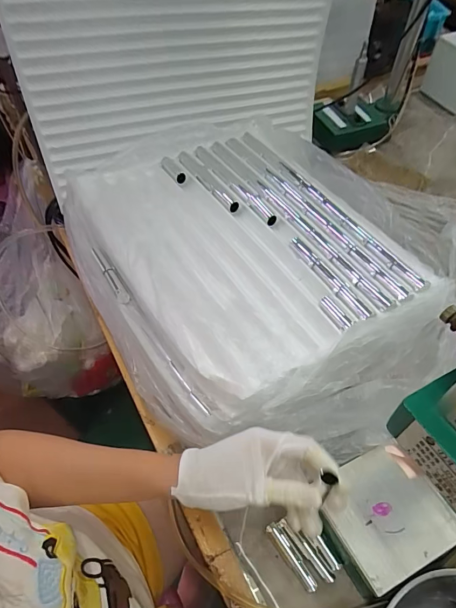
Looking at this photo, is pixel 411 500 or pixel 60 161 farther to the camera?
pixel 60 161

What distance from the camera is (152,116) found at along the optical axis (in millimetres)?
699

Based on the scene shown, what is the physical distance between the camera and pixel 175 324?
1.306 ft

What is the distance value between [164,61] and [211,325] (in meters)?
0.493

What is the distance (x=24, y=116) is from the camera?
77.8 cm

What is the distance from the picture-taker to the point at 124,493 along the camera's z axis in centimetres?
33.6

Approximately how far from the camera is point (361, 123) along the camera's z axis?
2.867ft

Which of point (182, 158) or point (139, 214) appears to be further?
point (182, 158)

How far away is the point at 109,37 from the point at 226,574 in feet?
2.301

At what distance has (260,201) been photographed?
570mm

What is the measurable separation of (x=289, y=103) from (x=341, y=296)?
1.611ft

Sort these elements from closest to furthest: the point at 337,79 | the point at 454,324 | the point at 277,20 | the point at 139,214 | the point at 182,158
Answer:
the point at 454,324 → the point at 139,214 → the point at 182,158 → the point at 277,20 → the point at 337,79

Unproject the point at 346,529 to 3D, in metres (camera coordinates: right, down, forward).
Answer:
(0.122, 0.233, 0.338)

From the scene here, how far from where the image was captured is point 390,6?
1004 millimetres

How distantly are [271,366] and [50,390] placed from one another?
722 mm

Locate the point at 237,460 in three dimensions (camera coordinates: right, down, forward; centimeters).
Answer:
(0.8, 13.7, 30.0)

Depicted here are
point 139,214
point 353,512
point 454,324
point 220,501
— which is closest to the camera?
point 454,324

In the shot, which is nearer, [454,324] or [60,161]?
[454,324]

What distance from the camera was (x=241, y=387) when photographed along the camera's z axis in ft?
1.149

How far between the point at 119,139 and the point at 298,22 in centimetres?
34.6

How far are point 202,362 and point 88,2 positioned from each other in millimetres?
504

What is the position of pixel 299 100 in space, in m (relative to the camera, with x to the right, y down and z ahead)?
(0.136, -0.359, 0.811)

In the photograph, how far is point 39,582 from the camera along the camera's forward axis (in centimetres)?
22.2
